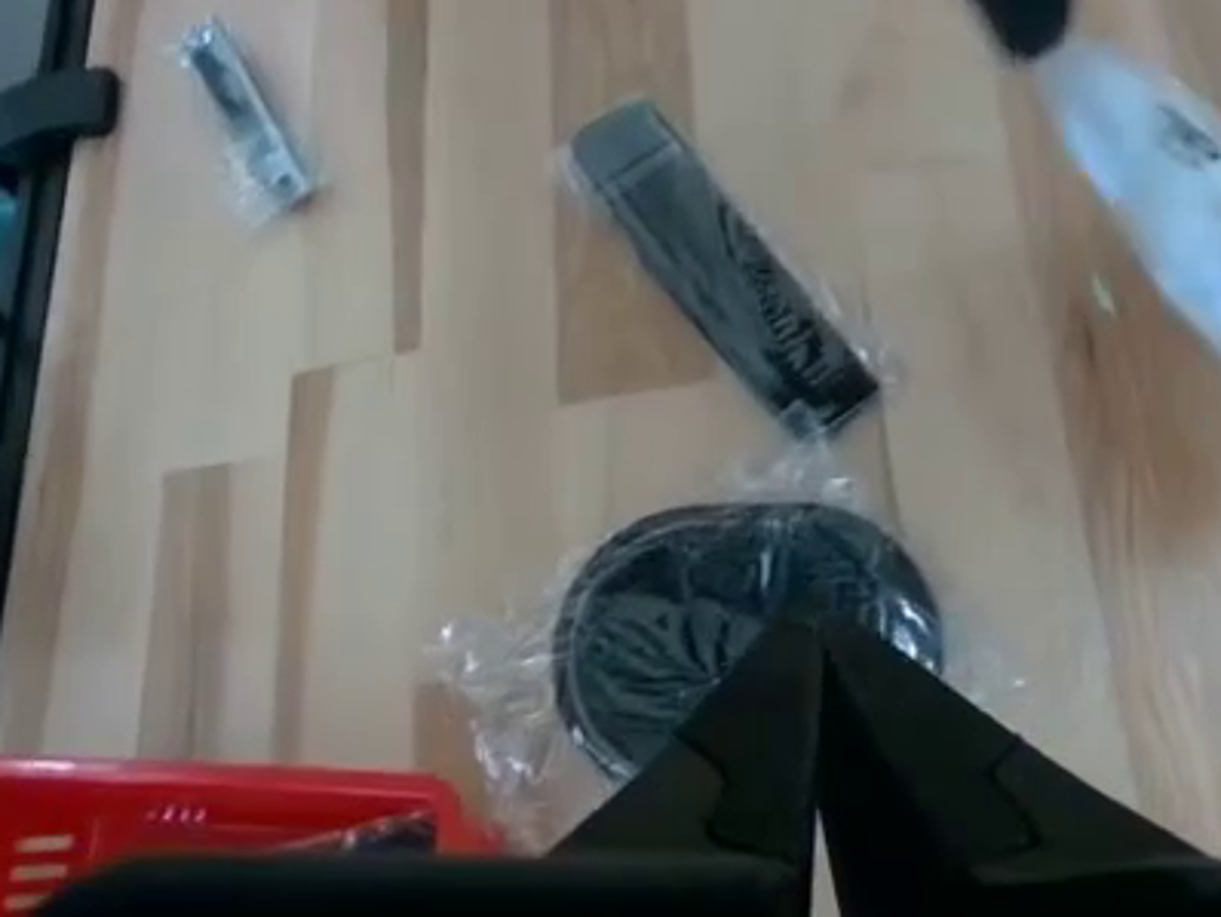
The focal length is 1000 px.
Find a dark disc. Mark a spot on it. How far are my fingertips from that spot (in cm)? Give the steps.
Where the fingertips would meet: pixel (820, 652), depth ≈ 10.9 cm
Dark disc: pixel (716, 568), depth ≈ 25.1 cm
Forward = object depth - fingertip depth = 25.1 - 10.9 = 14.2 cm
Right of the fingertips ≈ -1.2 cm
Down from the fingertips ≈ 0.3 cm
Straight-line distance = sqrt(forward^2 + right^2 + down^2) = sqrt(14.2^2 + (-1.2)^2 + 0.3^2) = 14.3 cm
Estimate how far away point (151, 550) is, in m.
0.300
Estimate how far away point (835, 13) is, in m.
0.301
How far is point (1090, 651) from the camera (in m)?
0.232
